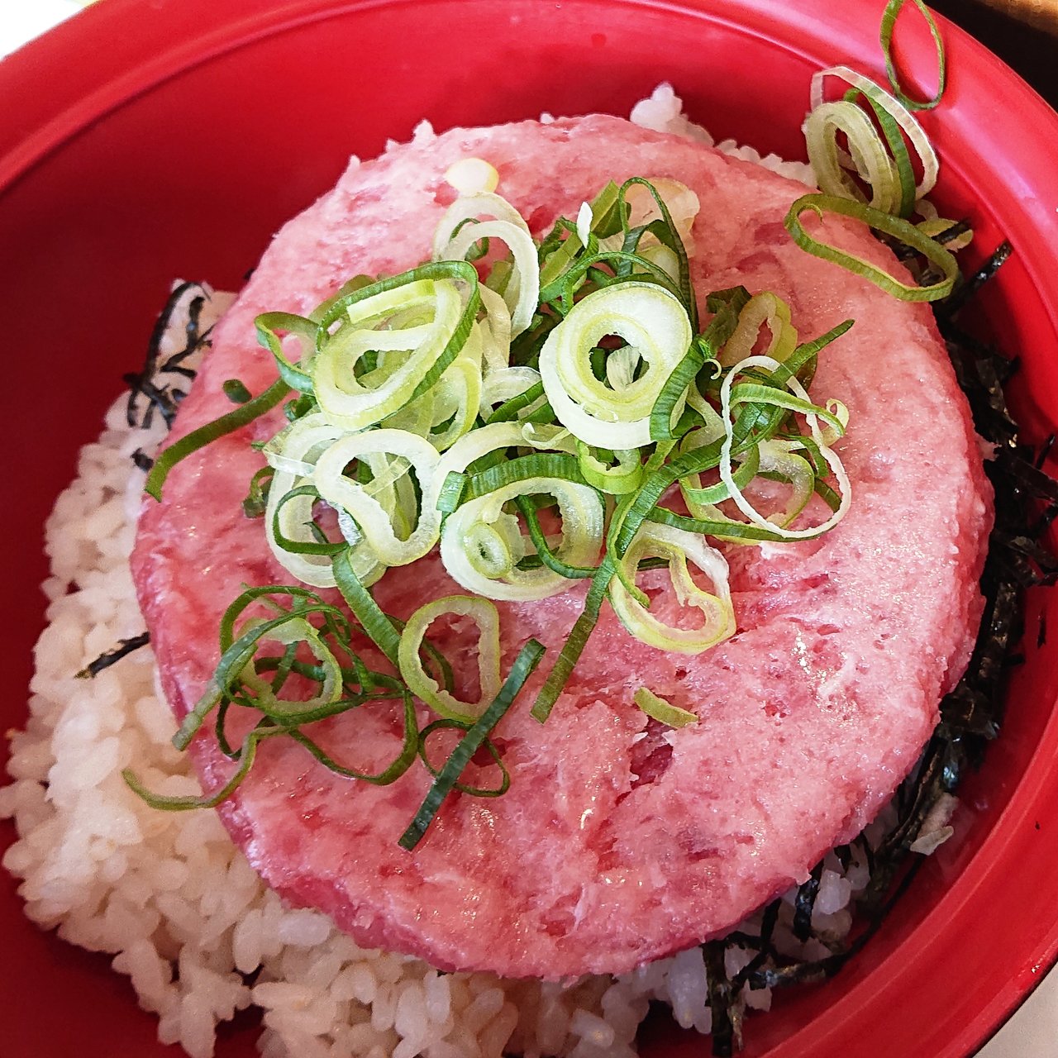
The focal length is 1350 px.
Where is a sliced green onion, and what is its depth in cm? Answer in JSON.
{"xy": [472, 743], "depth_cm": 15.1}
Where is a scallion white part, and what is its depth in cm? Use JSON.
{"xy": [622, 384], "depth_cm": 15.4}
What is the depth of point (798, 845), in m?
0.148
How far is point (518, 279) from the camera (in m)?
0.166
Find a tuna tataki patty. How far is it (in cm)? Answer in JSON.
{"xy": [602, 764], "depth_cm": 15.2}
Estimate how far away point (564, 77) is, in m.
0.215
